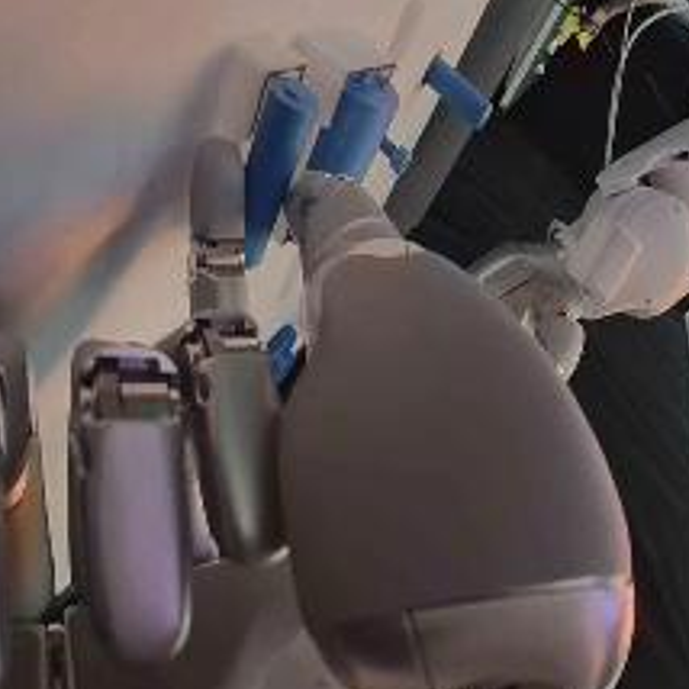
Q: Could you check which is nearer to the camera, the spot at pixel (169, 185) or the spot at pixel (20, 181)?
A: spot at pixel (20, 181)
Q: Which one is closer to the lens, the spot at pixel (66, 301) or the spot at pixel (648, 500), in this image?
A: spot at pixel (66, 301)
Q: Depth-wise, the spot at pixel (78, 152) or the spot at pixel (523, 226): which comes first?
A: spot at pixel (78, 152)
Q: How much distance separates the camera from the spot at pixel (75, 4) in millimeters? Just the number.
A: 58
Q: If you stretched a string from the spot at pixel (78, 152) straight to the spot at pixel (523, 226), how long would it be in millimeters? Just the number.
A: 2066
